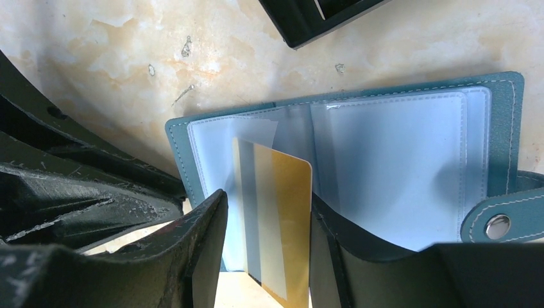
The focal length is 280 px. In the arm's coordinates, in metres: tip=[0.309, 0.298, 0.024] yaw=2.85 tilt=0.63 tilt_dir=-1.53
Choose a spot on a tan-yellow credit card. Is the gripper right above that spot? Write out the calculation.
Tan-yellow credit card: at (272, 174)
Where the gripper would land: (264, 193)
Error right in the picture: about 0.007 m
Error up in the picture: about 0.016 m
Picture right, in the arm's axes = (cos(yaw), sin(yaw)) = (cos(2.85), sin(2.85)) = (-0.958, 0.287)
Picture up, in the arm's axes = (-sin(yaw), cos(yaw)) = (-0.287, -0.958)
Move = error right * picture right + error up * picture up = 0.007 * (-0.958, 0.287) + 0.016 * (-0.287, -0.958) = (-0.011, -0.013) m
Target = tip + move = (0.309, 0.298) + (-0.011, -0.013) = (0.298, 0.285) m
Length of the move = sqrt((-0.011)^2 + (-0.013)^2) = 0.017 m
Lined up (within 0.02 m)? 0.017 < 0.02, so yes
